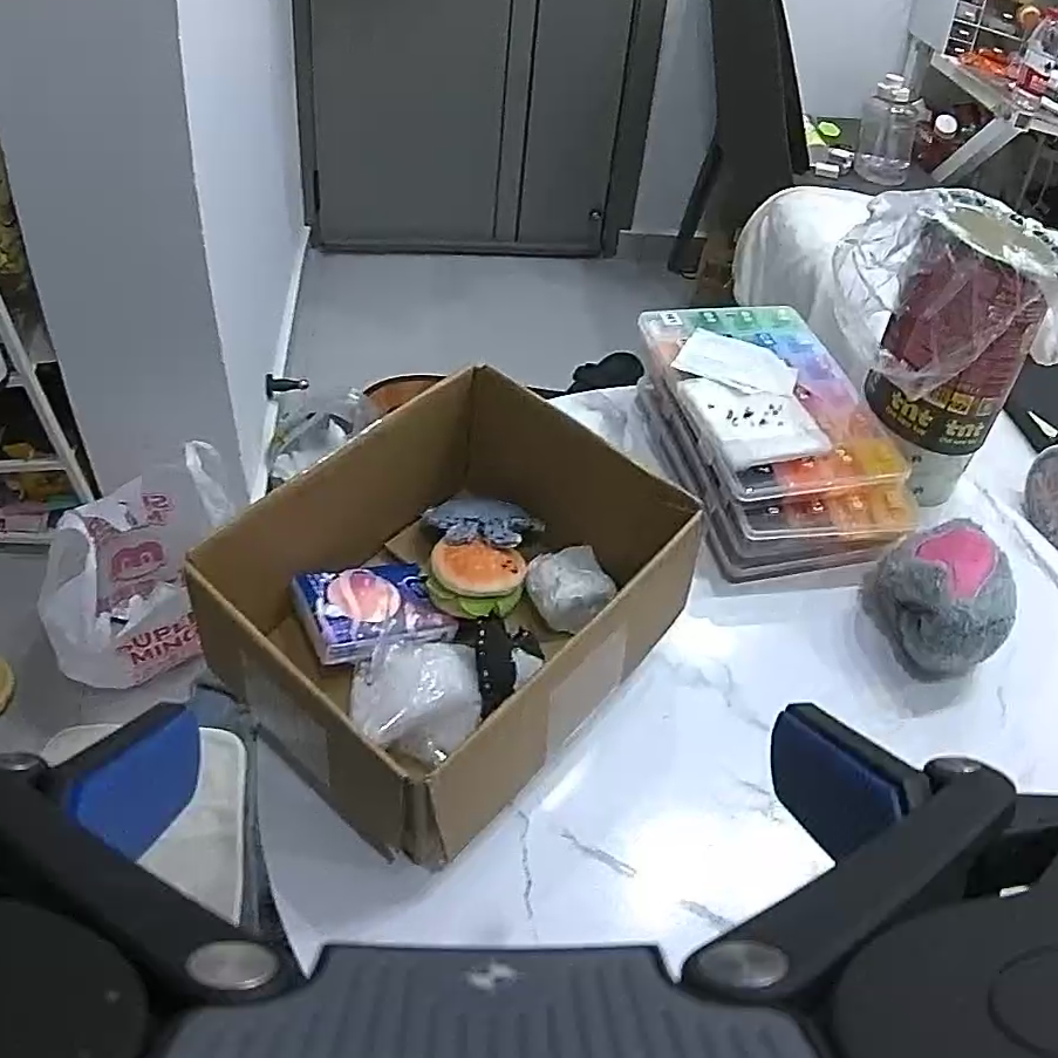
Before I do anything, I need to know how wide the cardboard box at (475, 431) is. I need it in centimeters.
around 22.3 centimeters
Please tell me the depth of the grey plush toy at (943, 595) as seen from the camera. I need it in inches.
around 17.1 inches
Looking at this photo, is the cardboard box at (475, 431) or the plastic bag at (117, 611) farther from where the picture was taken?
the plastic bag
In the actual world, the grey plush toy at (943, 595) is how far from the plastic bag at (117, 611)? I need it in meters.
around 0.963 meters
